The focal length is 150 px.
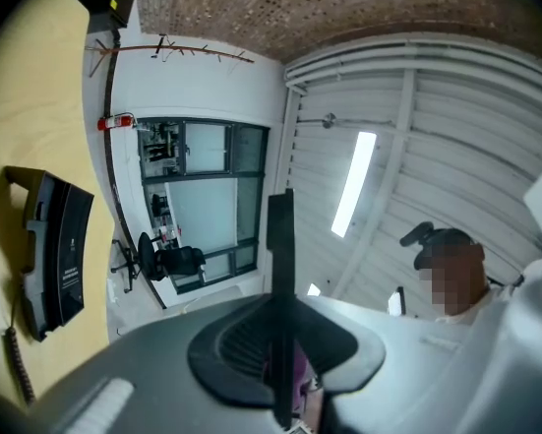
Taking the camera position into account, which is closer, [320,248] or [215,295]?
[320,248]

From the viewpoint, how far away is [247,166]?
278.0 centimetres

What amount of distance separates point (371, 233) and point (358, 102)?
165.5 centimetres

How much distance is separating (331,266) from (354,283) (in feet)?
1.534

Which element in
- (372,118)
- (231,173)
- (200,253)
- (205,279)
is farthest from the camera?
(205,279)

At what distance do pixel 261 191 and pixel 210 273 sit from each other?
222.3 centimetres

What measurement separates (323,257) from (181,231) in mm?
2552

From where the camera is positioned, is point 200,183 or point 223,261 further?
point 223,261

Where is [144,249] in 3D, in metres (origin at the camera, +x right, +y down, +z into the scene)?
(-1.480, 0.359, 1.421)

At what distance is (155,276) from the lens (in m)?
1.475

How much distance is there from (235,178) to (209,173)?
0.502m

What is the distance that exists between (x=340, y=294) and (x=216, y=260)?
261.7 centimetres

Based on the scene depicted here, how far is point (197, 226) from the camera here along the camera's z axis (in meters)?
2.657

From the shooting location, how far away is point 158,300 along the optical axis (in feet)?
7.728

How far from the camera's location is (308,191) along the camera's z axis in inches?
96.00

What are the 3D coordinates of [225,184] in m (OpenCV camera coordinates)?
(-0.835, -0.602, 2.673)

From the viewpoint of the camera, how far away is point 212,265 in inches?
125.33

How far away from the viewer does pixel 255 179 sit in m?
2.968

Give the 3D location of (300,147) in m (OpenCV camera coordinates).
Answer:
(0.502, -1.221, 2.432)

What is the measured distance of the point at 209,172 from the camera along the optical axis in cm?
241.8

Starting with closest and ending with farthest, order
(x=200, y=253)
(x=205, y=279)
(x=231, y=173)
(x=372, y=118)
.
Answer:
(x=372, y=118) < (x=200, y=253) < (x=231, y=173) < (x=205, y=279)

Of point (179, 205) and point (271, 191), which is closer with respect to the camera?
point (179, 205)

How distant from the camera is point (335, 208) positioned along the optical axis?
202.9cm
